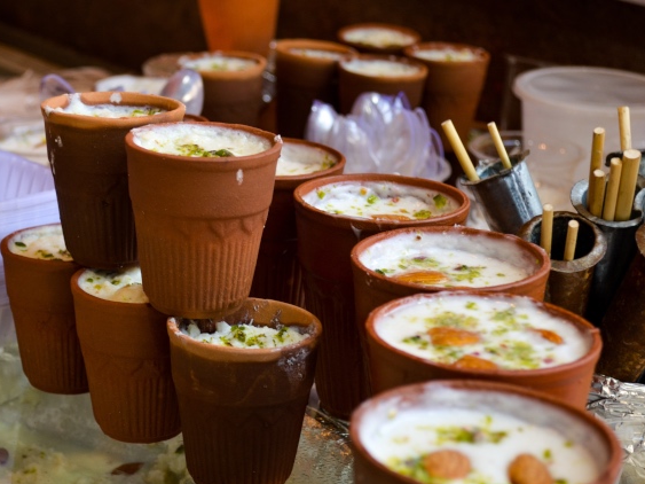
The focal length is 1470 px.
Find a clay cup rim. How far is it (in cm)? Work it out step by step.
Location: (510, 391)
Edges: (349, 421), (620, 462)
Size in the image = √((620 - 349)² + (462 - 421)²) = 274 px
True size ≈ 8.4 cm
Depth = focal length · true size / size in the image = 1470 · 8.4 / 274 = 45.1 cm
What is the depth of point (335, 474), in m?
0.606
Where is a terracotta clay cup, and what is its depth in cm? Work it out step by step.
Location: (338, 280)
Edges: (322, 406), (370, 174)
Size in the image = √((370 - 322)² + (406 - 174)²) = 237 px
True size ≈ 9.7 cm
Depth = focal length · true size / size in the image = 1470 · 9.7 / 237 = 60.2 cm
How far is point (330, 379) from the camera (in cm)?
62.6
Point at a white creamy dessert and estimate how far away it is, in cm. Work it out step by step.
Location: (474, 446)
Edges: (360, 430), (596, 467)
Size in the image = √((596 - 360)² + (467 - 430)²) = 239 px
True size ≈ 7.5 cm
Depth = focal length · true size / size in the image = 1470 · 7.5 / 239 = 46.1 cm
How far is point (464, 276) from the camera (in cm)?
54.4
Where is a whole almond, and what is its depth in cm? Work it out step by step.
Location: (451, 336)
Edges: (429, 334), (480, 338)
Size in the image = √((480 - 429)² + (338 - 334)²) = 51 px
True size ≈ 1.8 cm
Depth = focal length · true size / size in the image = 1470 · 1.8 / 51 = 51.9 cm
